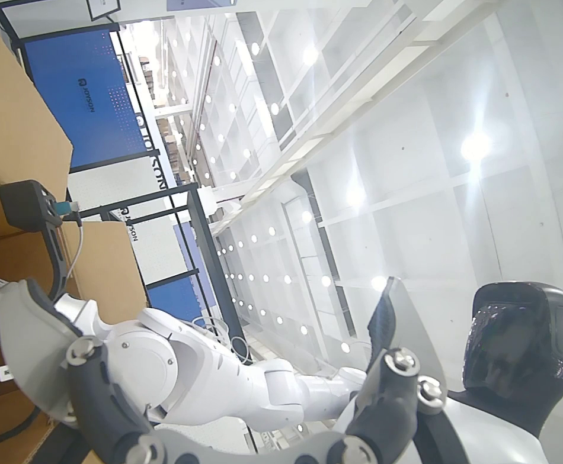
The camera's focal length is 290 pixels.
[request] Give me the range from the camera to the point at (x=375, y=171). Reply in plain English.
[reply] Seen from the camera, the point at (x=375, y=171) lies at a depth of 446.5 centimeters.
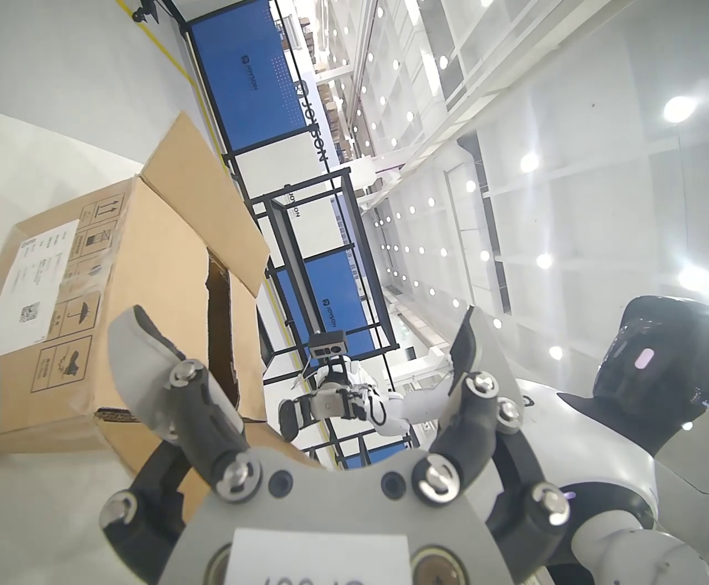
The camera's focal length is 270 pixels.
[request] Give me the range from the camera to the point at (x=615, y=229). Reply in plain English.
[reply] Seen from the camera, the point at (x=615, y=229) lies at a depth of 323.8 centimeters.
